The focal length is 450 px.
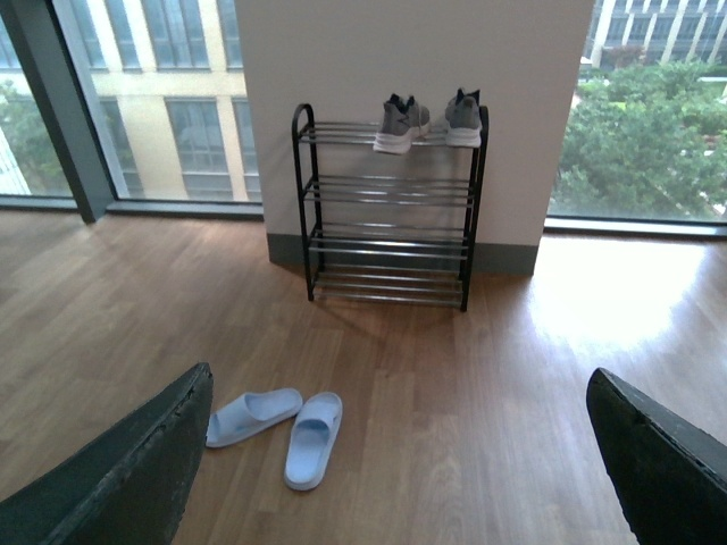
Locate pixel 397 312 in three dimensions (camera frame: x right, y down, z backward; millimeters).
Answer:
(95, 101, -1306)

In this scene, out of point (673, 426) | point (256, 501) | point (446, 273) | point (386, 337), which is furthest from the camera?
point (446, 273)

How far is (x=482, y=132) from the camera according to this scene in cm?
110.7

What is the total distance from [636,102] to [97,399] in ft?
6.088

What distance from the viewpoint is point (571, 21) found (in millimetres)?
1099

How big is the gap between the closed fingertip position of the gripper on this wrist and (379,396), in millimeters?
978

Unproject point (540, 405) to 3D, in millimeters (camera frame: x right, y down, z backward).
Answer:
(399, 290, -1019)

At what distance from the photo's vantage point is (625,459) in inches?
3.41

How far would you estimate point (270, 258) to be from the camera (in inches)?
62.04

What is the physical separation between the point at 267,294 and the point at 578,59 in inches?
42.12

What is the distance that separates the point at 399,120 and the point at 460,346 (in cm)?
59.1

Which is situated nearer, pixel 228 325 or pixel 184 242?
pixel 228 325

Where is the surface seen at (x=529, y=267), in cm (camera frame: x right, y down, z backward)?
(54.3, -3.4, -147.7)

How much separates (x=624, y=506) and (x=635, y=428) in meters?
0.018

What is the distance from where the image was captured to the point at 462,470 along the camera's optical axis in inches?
35.04

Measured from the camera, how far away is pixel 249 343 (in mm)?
1201

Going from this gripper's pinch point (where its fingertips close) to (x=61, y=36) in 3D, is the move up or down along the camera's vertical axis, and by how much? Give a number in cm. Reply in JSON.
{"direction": "up", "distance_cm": 88.1}

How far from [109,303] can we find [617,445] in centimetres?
151.4

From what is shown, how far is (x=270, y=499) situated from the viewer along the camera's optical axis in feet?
2.772

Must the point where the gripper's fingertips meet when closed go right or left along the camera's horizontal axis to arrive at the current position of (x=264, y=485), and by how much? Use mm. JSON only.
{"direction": "left", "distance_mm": 200}

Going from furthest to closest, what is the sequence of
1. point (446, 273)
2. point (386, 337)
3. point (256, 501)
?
1. point (446, 273)
2. point (386, 337)
3. point (256, 501)

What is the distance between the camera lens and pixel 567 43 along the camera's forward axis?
3.704ft

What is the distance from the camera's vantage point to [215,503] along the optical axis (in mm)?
837

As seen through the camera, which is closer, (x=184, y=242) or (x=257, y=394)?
(x=257, y=394)

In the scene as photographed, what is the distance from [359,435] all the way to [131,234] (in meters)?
1.274

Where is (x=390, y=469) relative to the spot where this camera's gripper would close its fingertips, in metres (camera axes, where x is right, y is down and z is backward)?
(0.044, 0.358, -0.793)

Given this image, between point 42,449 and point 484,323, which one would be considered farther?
point 484,323
